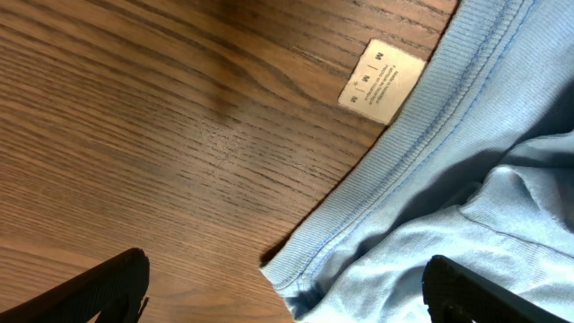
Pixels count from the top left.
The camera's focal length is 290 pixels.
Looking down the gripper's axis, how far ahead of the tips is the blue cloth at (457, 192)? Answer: 4 cm.
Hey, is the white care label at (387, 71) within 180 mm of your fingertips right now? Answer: Yes.
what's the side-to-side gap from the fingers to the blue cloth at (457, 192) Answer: Right: 8 cm.
